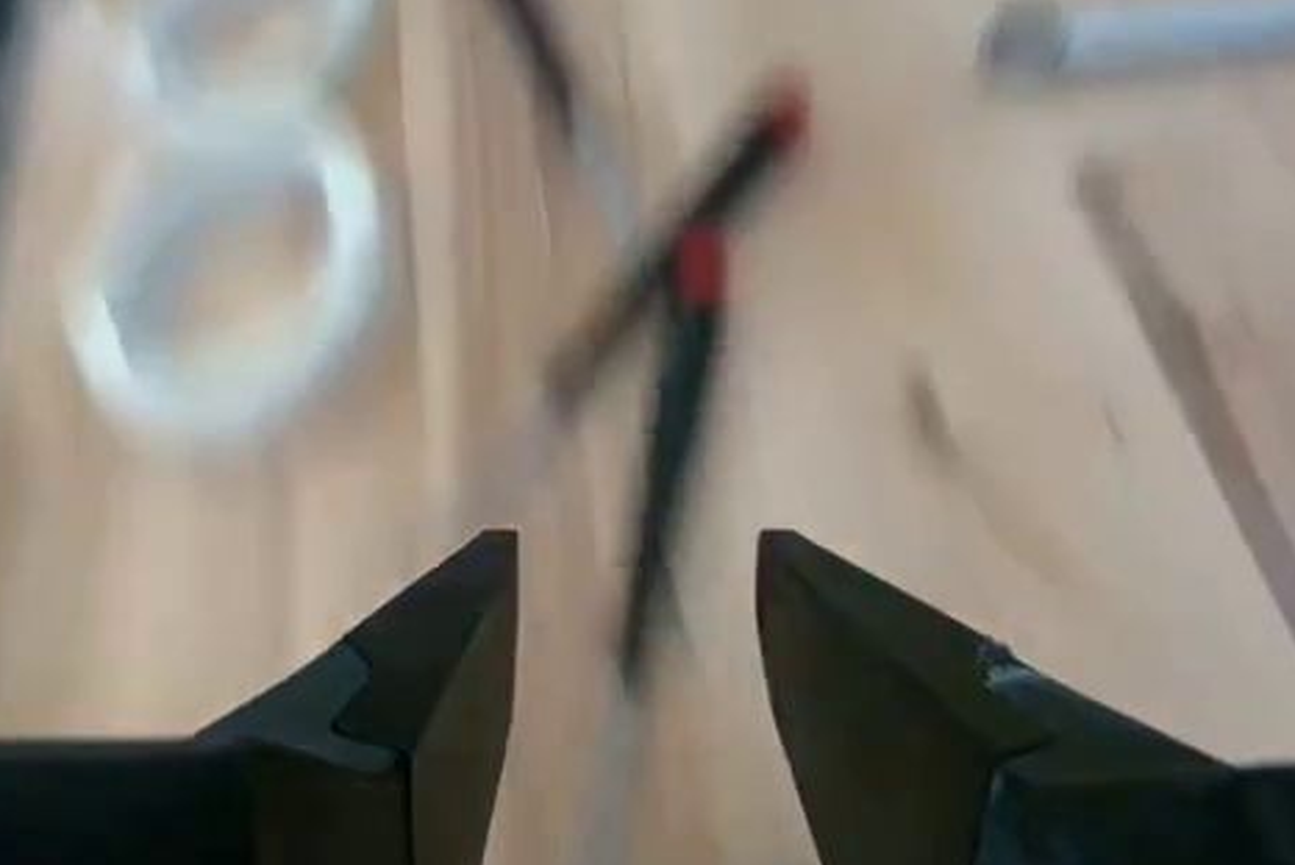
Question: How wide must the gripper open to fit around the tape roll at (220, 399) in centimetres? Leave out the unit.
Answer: 11.3

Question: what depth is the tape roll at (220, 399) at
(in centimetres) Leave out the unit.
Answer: 26.2

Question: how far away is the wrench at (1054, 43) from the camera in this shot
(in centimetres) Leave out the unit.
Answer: 24.0

